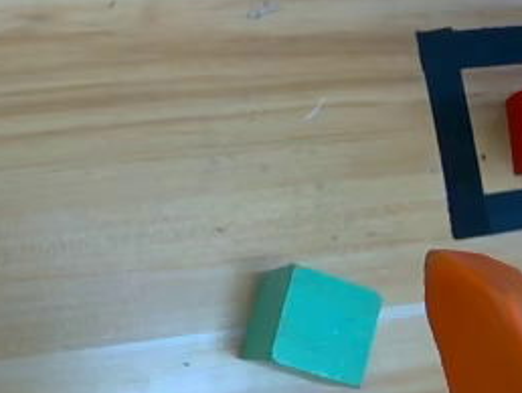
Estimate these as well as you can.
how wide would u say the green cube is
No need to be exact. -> about 5 cm
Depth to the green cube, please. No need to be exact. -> about 32 cm
